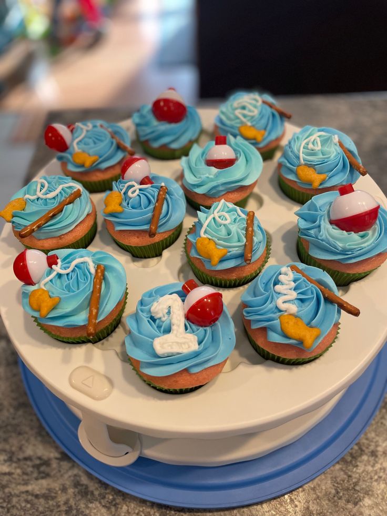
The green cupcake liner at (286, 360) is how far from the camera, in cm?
approx. 48.1 cm

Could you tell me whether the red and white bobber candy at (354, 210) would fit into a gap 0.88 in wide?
no

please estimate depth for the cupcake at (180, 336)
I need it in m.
approx. 0.463 m

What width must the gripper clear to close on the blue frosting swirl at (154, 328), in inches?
approx. 2.7 in

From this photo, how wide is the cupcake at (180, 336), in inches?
approx. 2.6 in

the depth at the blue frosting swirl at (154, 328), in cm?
approx. 47.2 cm

